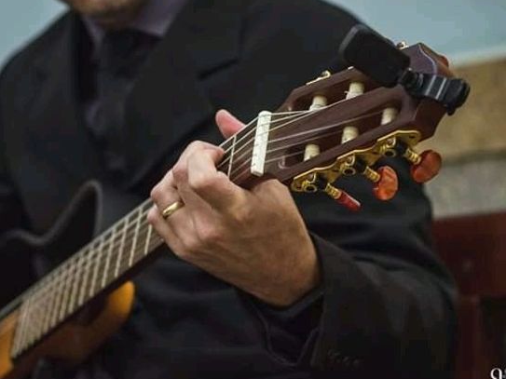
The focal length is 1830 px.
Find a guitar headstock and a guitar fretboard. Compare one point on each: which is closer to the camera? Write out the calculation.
Guitar headstock: pixel (360, 120), depth ≈ 149.0 cm
Guitar fretboard: pixel (112, 254), depth ≈ 177.9 cm
Comparison: 149.0 < 177.9
Closer: guitar headstock
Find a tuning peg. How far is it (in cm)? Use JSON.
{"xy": [342, 197], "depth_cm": 152.1}
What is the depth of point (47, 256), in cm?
203.3
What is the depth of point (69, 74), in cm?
209.4
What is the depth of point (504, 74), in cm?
202.2
